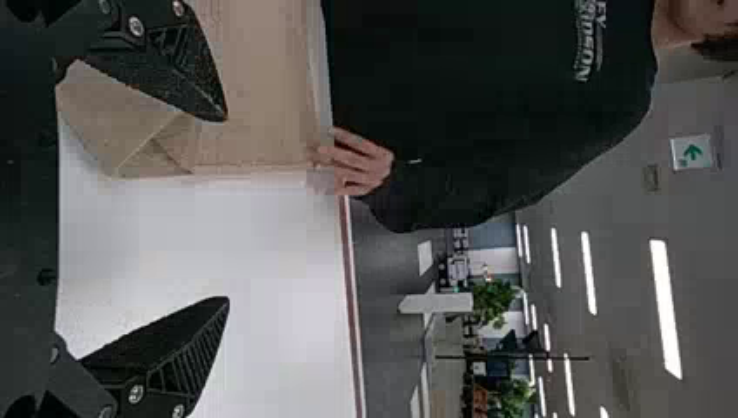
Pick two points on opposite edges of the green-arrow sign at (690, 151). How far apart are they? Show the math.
Real size ≈ 21.9 cm
Edges: (689, 137), (692, 168)
Apparent size = √((692 − 689)² + (168 − 137)²) = 31 px
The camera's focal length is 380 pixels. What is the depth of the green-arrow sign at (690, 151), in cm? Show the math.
Depth = focal length × real size ÷ apparent size = 380 × 21.9 ÷ 31 = 268.5 cm
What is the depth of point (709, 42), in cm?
67.4
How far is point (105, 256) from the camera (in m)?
0.244
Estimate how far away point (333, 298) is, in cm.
58.1
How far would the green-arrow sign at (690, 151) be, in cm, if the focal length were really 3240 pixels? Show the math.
Depth = focal length × real size ÷ apparent size = 3240 × 21.9 ÷ 31 = 2288.9 cm
